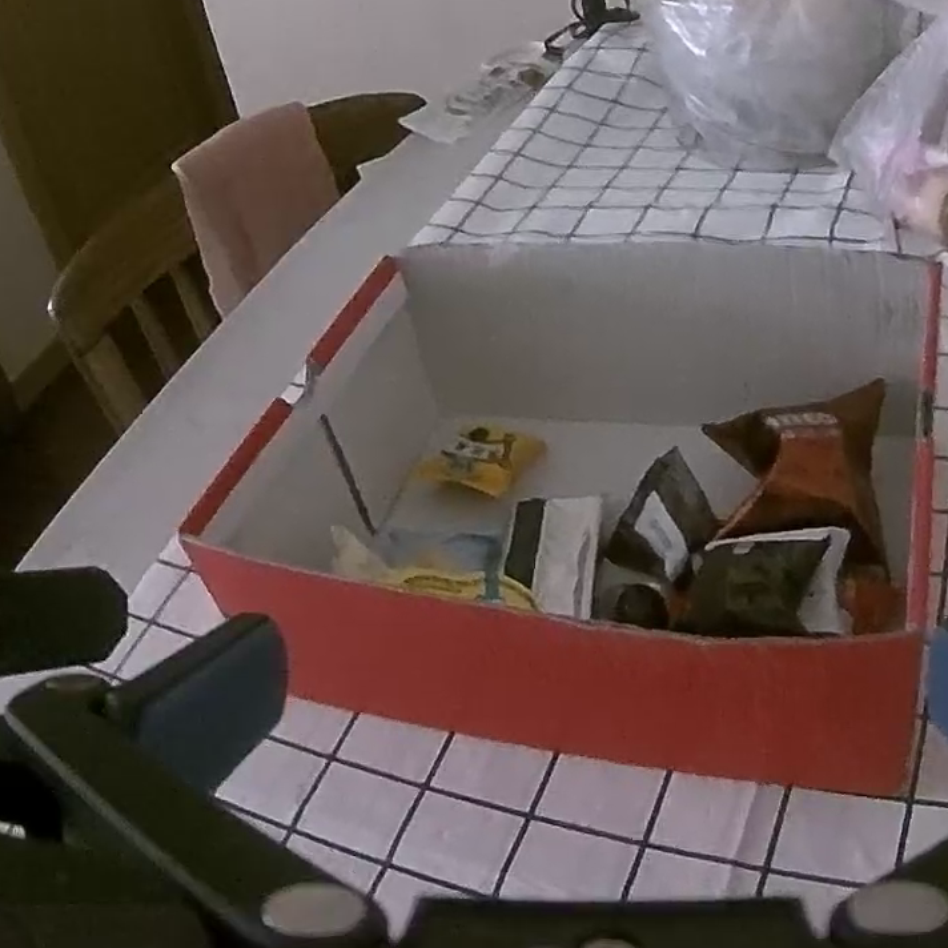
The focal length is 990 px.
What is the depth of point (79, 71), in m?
2.195
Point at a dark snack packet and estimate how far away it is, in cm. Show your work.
Pixel: (666, 523)
Opposite edges: (642, 573), (694, 476)
Apparent size = sqrt((694 - 642)^2 + (573 - 476)^2) = 110 px
True size: about 5.0 cm
Depth = focal length * true size / apparent size = 990 * 5.0 / 110 = 45.0 cm
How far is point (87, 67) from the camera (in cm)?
221.6
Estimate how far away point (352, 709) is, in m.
0.412
